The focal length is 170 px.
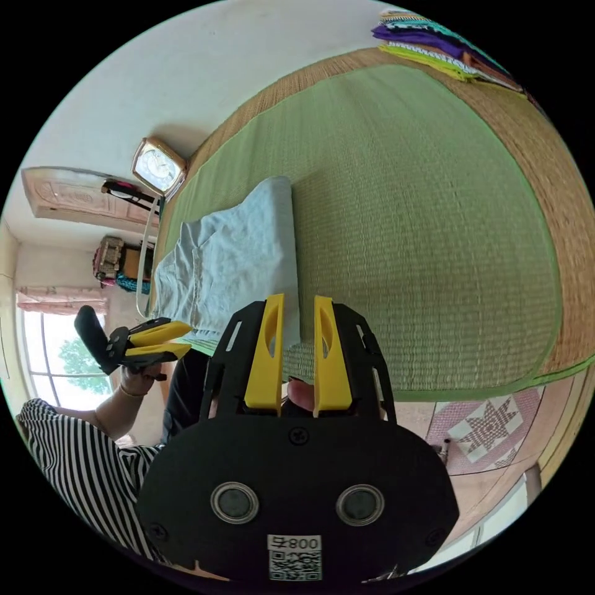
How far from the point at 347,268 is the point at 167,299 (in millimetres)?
799

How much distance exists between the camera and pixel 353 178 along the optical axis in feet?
0.780

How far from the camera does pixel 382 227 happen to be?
21.5cm

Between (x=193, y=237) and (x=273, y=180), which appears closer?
(x=273, y=180)

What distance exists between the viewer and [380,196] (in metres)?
0.215

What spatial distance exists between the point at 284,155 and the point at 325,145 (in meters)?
0.118

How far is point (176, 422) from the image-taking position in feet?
1.327

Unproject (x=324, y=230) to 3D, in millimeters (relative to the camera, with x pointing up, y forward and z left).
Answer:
(114, 266, -40)

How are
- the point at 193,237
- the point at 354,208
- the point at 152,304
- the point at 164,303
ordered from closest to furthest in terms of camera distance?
the point at 354,208 → the point at 193,237 → the point at 164,303 → the point at 152,304

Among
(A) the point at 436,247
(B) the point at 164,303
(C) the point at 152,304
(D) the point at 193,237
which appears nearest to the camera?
(A) the point at 436,247

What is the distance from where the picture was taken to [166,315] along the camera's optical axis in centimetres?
65.4

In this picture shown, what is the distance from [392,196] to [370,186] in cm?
4.0

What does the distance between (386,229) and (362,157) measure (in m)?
0.145

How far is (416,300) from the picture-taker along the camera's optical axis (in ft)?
0.608

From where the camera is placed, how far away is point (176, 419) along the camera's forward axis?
1.348 feet

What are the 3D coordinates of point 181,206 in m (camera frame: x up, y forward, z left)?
(0.544, 0.776, 0.681)

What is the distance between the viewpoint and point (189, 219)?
2.130ft

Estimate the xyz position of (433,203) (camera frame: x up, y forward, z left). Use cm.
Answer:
(13.3, 17.2, -18.2)

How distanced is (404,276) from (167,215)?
1.488 metres

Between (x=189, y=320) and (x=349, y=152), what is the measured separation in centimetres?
61.2

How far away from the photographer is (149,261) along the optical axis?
221.8cm

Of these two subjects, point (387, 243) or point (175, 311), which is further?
point (175, 311)
